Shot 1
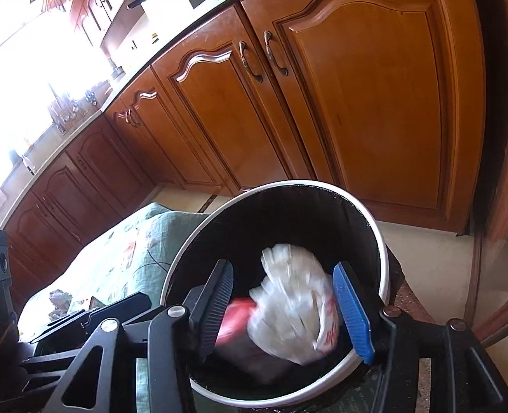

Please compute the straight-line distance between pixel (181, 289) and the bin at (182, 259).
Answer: 3.1 cm
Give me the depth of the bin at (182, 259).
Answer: 23.6 cm
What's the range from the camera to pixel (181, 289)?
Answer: 22.2 cm
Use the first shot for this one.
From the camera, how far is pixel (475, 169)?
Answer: 34.9 cm
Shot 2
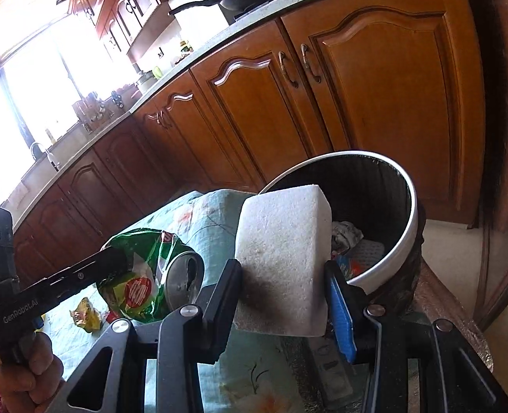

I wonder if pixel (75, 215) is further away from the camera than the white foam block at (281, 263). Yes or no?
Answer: yes
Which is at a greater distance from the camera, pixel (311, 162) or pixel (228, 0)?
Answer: pixel (228, 0)
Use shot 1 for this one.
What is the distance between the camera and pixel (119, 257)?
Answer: 34.8 cm
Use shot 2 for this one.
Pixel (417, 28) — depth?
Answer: 29.4 cm
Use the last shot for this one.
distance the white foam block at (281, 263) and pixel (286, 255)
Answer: 0.5 cm
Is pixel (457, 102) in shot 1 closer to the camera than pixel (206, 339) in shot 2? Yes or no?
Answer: no
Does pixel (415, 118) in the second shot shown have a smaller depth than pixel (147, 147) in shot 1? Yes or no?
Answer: yes
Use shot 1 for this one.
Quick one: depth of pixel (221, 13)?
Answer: 40.8 cm
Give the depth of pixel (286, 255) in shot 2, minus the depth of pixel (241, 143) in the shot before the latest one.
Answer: -64.4 cm
